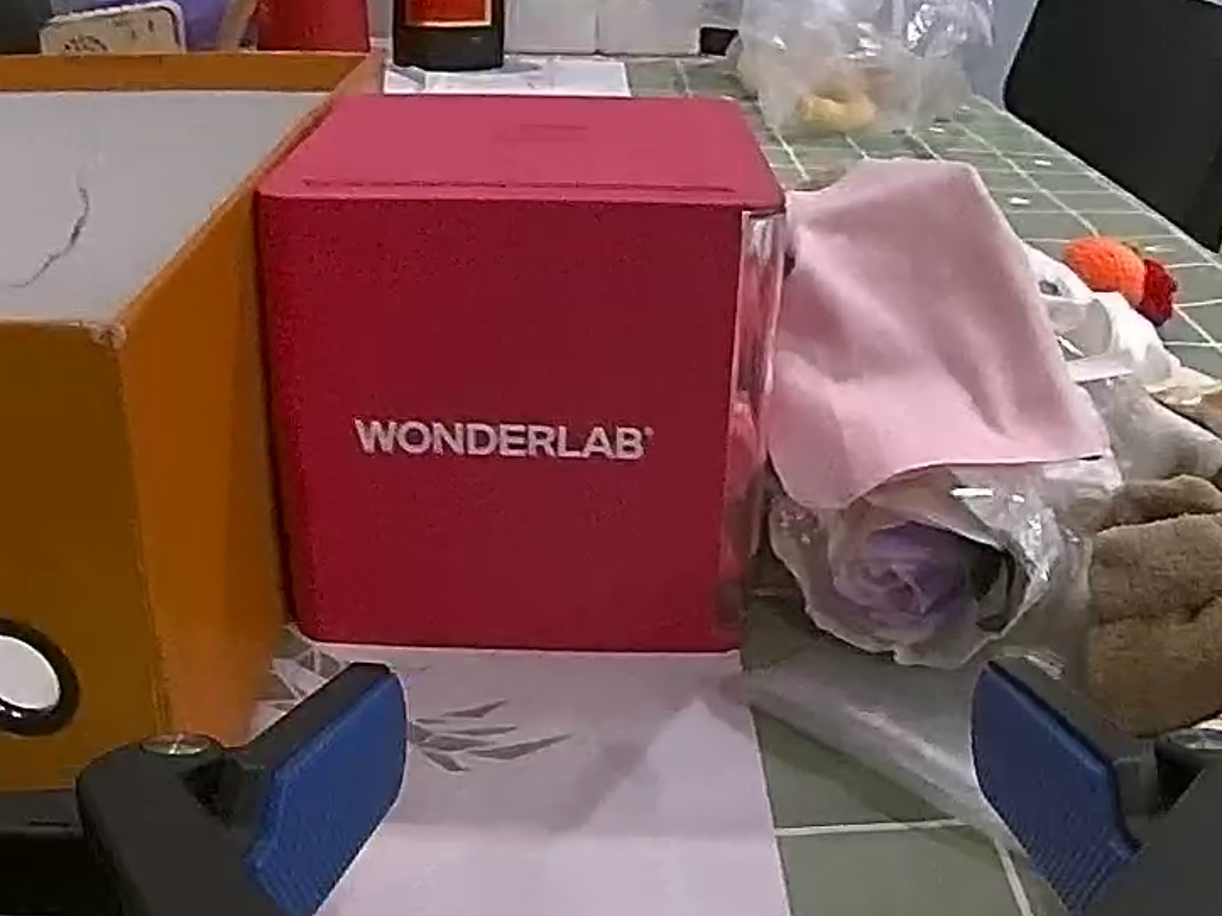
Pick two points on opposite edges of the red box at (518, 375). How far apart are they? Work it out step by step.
Real span ≈ 12.8 cm
Edges: (267, 375), (759, 375)
Span in pixels = 759 - 267 = 492 px
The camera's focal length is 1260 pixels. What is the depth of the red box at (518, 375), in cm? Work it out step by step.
Depth = focal length × real span / span in pixels = 1260 × 12.8 / 492 = 32.8 cm
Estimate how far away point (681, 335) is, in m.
0.32
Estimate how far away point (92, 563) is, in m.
0.23
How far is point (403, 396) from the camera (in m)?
0.32
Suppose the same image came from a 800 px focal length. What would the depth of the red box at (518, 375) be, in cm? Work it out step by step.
Depth = focal length × real span / span in pixels = 800 × 12.8 / 492 = 20.8 cm
